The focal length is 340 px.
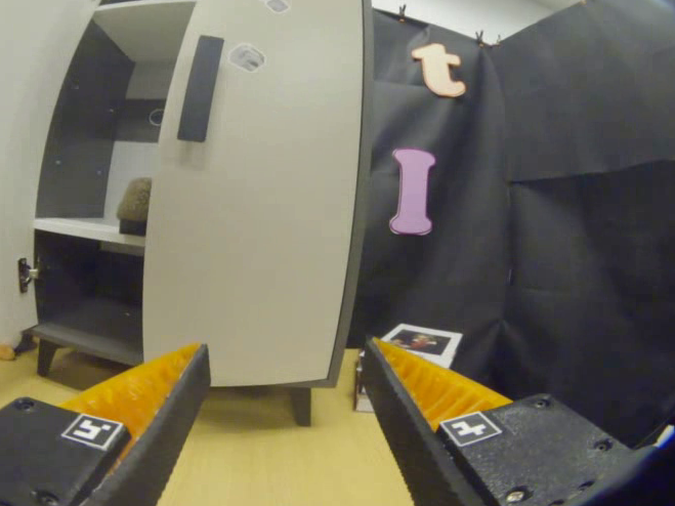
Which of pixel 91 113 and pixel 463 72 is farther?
pixel 463 72

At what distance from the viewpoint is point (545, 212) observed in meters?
0.957

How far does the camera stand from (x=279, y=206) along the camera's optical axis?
0.392 m

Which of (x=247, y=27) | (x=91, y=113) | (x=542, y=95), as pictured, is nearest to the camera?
(x=247, y=27)

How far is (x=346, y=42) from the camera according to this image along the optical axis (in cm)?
38.5

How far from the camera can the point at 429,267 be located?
1.050 meters

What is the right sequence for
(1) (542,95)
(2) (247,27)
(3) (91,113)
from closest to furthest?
1. (2) (247,27)
2. (3) (91,113)
3. (1) (542,95)

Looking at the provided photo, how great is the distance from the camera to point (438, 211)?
1026 millimetres

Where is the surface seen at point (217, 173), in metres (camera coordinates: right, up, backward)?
(-0.139, 0.105, -0.356)

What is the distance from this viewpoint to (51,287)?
0.400 m

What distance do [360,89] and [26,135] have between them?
489mm

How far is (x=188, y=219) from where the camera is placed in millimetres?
351

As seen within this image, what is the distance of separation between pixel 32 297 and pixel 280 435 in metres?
0.457

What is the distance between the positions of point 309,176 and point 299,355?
0.877 feet

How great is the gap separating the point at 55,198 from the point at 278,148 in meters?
0.396

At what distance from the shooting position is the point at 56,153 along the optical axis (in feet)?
1.194

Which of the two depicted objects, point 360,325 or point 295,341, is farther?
point 360,325

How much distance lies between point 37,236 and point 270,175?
1.281 feet

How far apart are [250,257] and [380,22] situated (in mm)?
1199

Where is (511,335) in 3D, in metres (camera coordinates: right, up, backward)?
(0.677, -0.367, -1.097)

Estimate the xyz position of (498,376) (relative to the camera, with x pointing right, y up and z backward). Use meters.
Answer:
(0.671, -0.573, -1.131)

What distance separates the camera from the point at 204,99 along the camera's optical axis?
1.037ft

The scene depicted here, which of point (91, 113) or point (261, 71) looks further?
point (91, 113)
